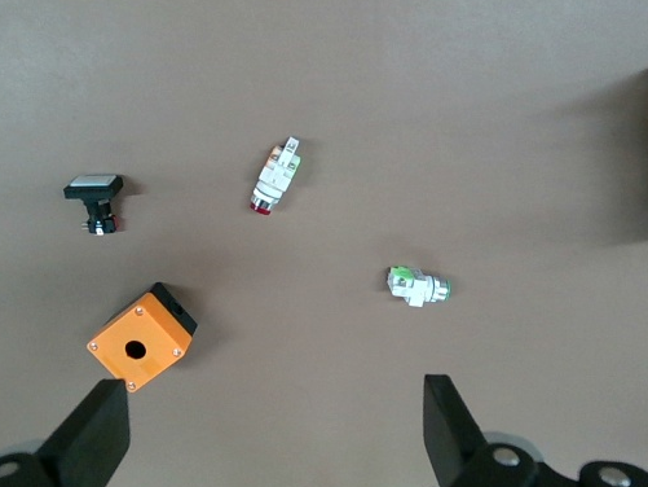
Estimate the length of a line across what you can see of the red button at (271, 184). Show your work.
Real size: about 8.2 cm
Edge pixels: (258, 211), (294, 139)
Size in the image = sqrt((294 - 258)^2 + (211 - 139)^2) = 80 px
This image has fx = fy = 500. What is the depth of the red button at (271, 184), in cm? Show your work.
Distance from the camera = focal length * real size / size in the image = 500 * 8.2 / 80 = 51.2 cm
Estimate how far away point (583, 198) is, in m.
0.541
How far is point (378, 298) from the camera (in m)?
0.569
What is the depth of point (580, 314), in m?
0.573
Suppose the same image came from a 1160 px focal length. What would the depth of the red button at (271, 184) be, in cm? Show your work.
Distance from the camera = focal length * real size / size in the image = 1160 * 8.2 / 80 = 118.9 cm
